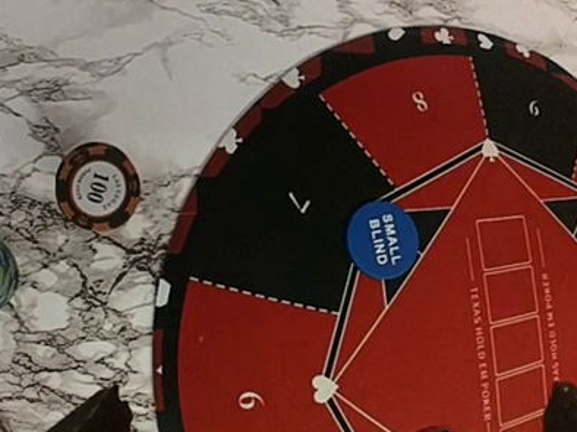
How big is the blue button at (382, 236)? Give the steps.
Real size ≈ 4.7 cm
Edges: (382, 202), (382, 278)
Size in pixels = 278 - 202 = 76 px
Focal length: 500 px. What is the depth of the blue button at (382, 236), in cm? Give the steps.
Depth = focal length · real size / size in pixels = 500 · 4.7 / 76 = 30.9 cm
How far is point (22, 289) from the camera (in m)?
0.226
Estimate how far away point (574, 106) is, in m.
0.402
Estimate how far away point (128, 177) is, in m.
0.218
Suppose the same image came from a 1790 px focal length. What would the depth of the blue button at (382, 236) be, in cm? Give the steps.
Depth = focal length · real size / size in pixels = 1790 · 4.7 / 76 = 110.7 cm
